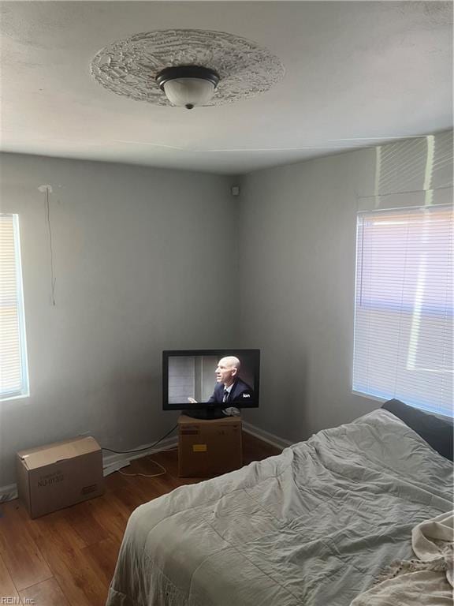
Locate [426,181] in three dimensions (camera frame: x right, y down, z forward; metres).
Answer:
(1.23, -0.74, 2.72)

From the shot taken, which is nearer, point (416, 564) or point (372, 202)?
point (416, 564)

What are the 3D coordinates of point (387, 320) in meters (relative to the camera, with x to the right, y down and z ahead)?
(1.10, 0.12, 3.03)

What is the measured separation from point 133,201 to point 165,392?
155cm

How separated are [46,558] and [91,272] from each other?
1910 mm

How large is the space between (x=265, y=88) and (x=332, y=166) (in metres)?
1.66

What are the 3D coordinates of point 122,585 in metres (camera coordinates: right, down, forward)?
(-0.49, 1.32, 2.07)

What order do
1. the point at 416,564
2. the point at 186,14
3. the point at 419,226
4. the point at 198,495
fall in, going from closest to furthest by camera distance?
the point at 186,14 < the point at 416,564 < the point at 198,495 < the point at 419,226

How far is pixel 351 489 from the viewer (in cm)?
221

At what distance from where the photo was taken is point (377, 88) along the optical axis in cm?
178

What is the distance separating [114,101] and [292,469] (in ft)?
6.59

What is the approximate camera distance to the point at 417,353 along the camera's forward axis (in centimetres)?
285

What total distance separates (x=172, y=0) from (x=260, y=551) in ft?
6.20

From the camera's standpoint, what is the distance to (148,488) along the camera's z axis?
3.30 metres

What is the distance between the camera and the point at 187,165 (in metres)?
3.57

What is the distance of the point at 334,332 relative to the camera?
3.39m

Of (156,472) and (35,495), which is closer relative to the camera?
(35,495)

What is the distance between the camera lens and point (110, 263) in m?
3.50

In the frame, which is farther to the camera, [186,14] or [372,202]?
[372,202]

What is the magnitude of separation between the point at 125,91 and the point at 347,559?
204 cm

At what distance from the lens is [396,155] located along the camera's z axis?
287 centimetres

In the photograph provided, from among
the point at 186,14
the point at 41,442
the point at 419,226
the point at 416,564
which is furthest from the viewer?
the point at 41,442

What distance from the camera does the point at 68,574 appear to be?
8.02 feet
